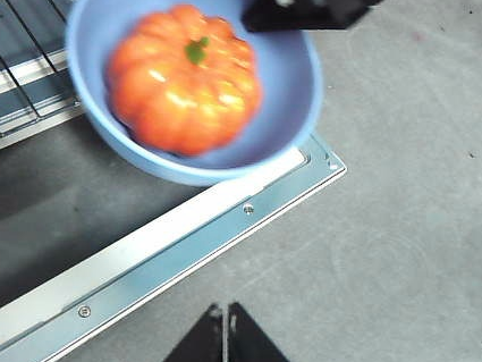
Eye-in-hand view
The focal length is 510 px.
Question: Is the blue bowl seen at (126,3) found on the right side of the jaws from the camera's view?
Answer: No

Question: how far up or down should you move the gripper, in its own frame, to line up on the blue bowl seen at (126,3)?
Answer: Up: 7.0 cm

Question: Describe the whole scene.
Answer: A blue bowl with a shiny orange pumpkin-shaped object in it is at the top of the view, with a black gripper-like part at its rim. Beneath it is a screwed metal frame with a dark interior and some wire bars, resting on a grey surface. Dark gripper tips show at the bottom edge.

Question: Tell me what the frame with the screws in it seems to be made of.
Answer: It seems to be made of metal.

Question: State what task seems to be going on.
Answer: A bowl with a pumpkin-shaped object in it seems to be being moved by a black gripper, over or near a metal-framed opening.

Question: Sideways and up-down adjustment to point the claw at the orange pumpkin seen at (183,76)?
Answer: Left: 2.5 cm / up: 3.3 cm

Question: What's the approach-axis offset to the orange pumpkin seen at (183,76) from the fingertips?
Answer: 18.5 cm

